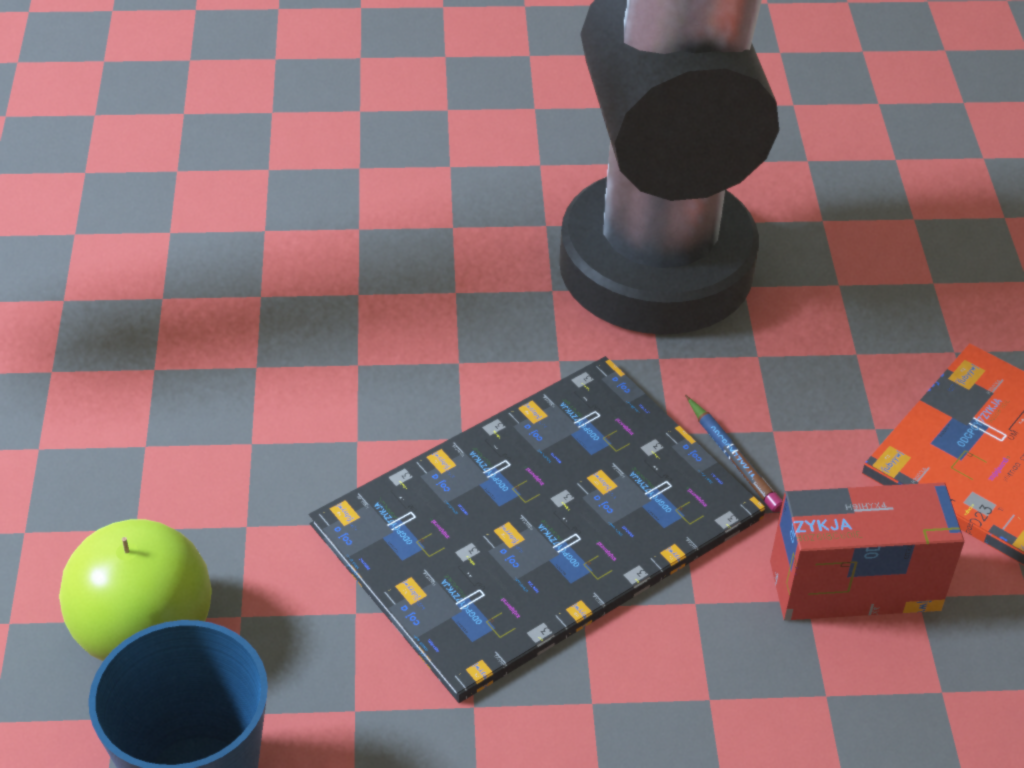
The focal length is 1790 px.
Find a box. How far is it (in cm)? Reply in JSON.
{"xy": [865, 550], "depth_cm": 90.0}
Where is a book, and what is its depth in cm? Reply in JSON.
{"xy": [533, 524], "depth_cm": 96.9}
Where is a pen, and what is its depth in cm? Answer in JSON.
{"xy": [737, 457], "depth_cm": 100.6}
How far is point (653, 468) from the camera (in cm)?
99.8
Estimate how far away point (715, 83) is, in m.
0.95
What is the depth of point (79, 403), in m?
1.03
